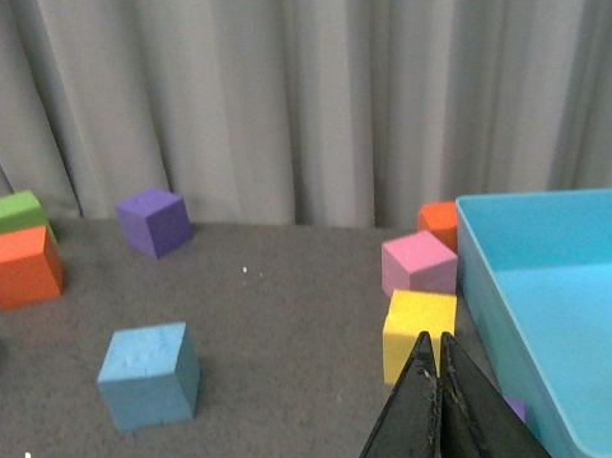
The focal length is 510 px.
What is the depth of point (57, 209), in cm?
70.8
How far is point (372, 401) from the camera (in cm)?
43.7
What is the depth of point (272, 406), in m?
0.432
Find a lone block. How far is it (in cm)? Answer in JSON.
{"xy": [152, 374], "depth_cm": 38.6}
